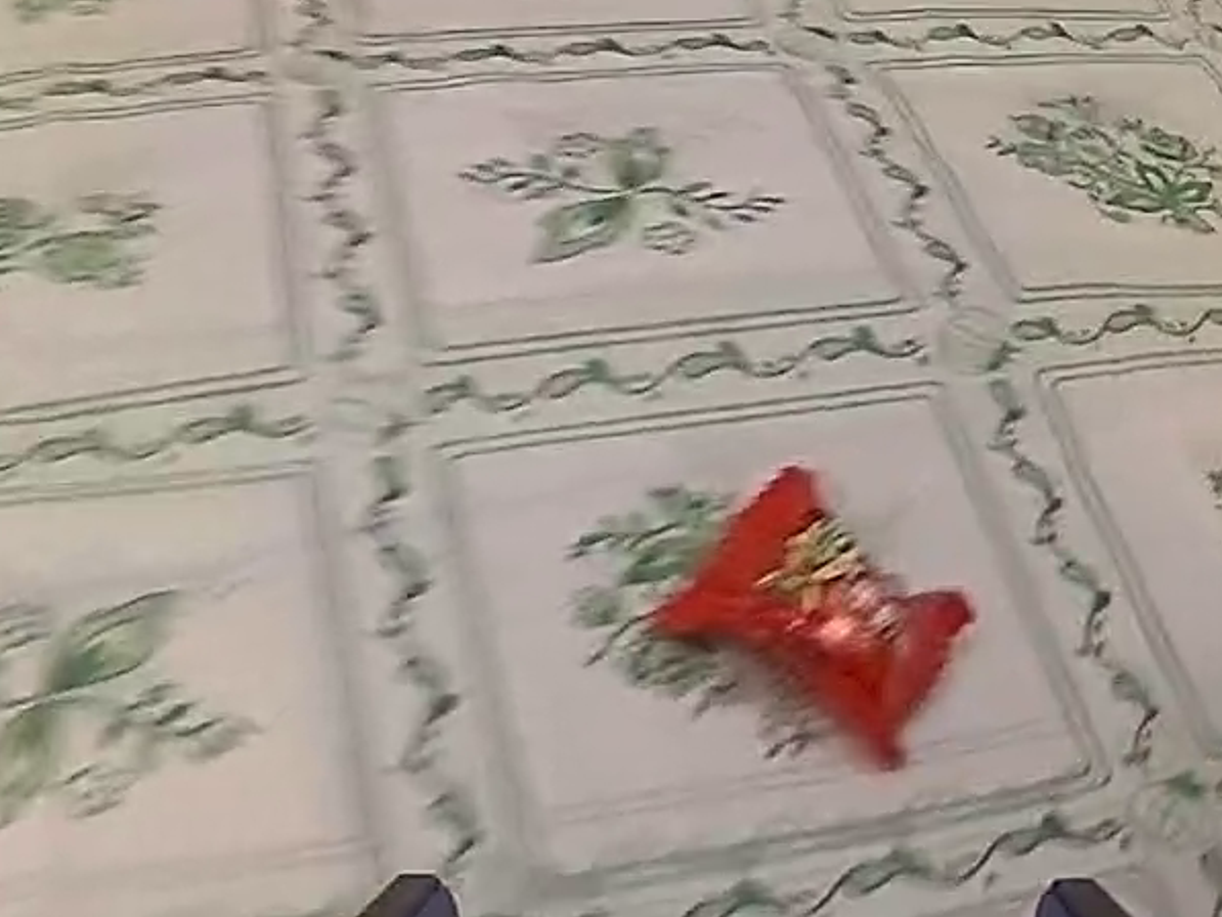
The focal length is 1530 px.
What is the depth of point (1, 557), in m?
0.201
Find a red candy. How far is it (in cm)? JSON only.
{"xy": [787, 584], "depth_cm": 21.9}
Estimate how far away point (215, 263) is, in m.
0.241
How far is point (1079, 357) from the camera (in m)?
0.263
